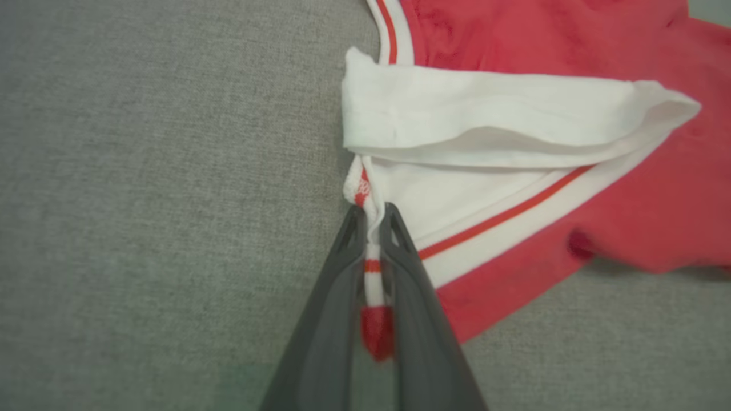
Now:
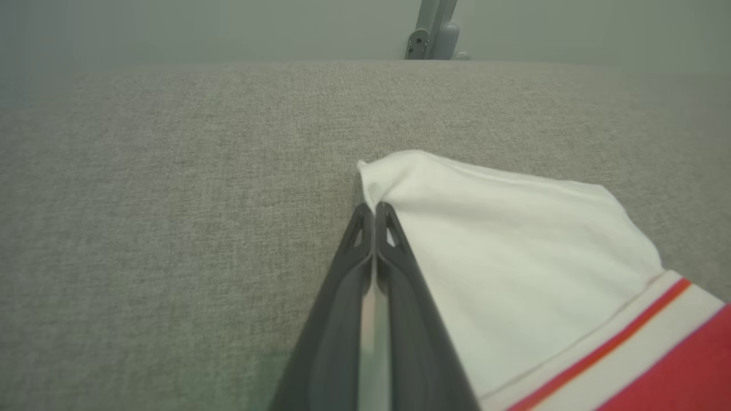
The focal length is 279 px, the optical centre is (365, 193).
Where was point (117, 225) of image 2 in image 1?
out of view
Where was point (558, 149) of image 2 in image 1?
out of view
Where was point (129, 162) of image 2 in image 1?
out of view
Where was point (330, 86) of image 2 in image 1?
out of view
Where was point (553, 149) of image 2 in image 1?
out of view
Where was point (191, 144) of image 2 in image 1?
out of view
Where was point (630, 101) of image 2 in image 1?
out of view
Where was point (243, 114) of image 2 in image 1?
out of view
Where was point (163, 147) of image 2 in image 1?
out of view
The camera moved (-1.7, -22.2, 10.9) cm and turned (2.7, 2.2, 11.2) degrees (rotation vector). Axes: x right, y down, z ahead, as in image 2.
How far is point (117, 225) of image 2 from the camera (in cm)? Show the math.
Match in image 1: out of view, so can't triangulate
Depth ~ 11.2 cm
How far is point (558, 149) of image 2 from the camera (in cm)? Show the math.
Match in image 1: out of view, so can't triangulate
Depth ~ 16.1 cm
